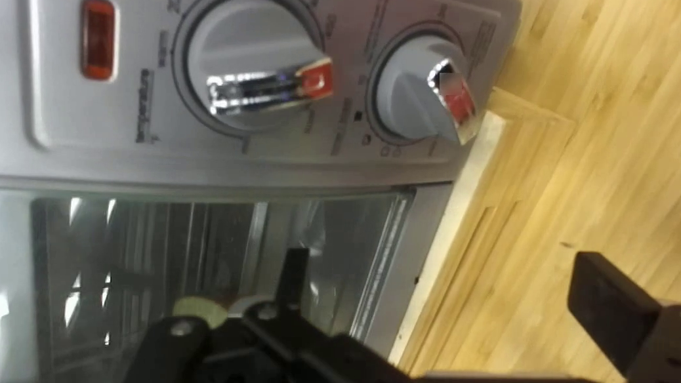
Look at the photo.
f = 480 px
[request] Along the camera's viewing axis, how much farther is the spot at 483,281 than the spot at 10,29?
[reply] 0.181 metres
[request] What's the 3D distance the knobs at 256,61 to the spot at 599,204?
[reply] 0.199 metres
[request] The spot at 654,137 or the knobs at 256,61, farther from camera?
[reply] the spot at 654,137
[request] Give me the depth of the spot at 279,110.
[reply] 0.129 metres
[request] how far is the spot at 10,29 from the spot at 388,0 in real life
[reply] 0.088 metres
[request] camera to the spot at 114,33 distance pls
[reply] 0.109 metres
